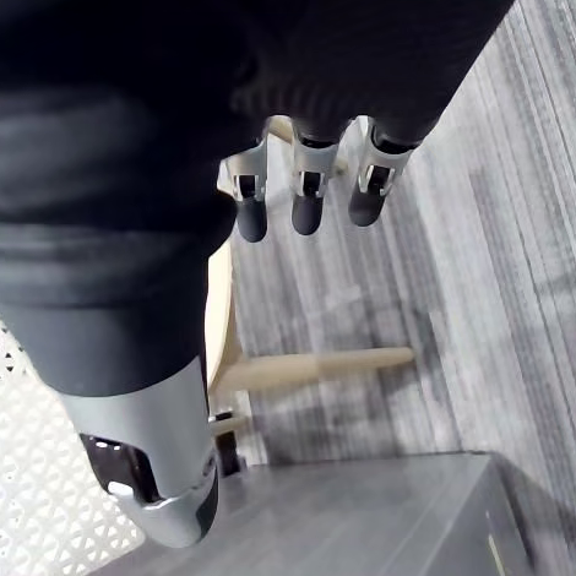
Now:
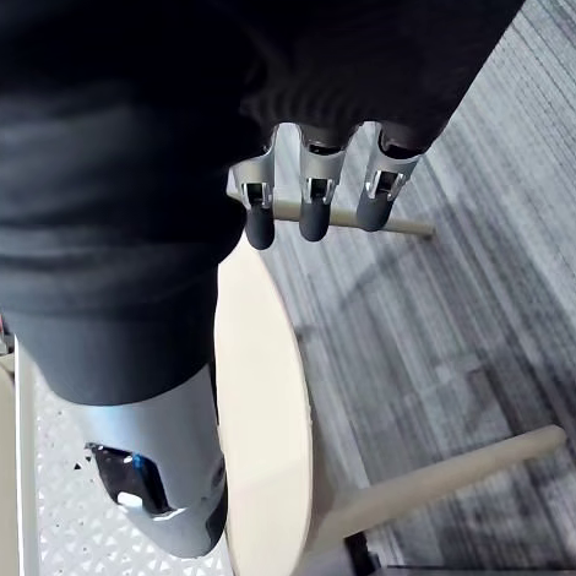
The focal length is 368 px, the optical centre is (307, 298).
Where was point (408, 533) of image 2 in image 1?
[275, 438]
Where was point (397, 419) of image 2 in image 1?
[283, 339]
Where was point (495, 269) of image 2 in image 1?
[389, 213]
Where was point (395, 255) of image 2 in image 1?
hidden
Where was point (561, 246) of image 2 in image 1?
[443, 202]
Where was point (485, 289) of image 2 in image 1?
[377, 231]
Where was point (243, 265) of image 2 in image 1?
hidden
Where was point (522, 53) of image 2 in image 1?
hidden
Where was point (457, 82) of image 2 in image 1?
on the gripper
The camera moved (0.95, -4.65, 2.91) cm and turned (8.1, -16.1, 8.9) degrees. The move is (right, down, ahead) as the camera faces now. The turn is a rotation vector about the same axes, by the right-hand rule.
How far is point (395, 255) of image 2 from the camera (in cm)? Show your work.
Match in image 1: hidden, so can't triangulate
Depth by eye ≈ 69.5 cm
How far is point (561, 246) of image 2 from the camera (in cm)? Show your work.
Match in image 1: (443, 202)
Lens distortion: small
Corrected for the turn = (443, 202) rotated by (-8.1, 16.1, -8.9) degrees = (555, 215)
Disparity in y = 215 - 246 = -31 px
Pixels from centre = 215 - 298 = -83 px
Depth = (focal length × move down - pixels from centre × move ahead) / disparity = (368 × (-4.65) - (-83) × 2.91) / (-31) = (-1711.2 - (-241.53)) / (-31) = -1469.67 / (-31) = 47.4 cm
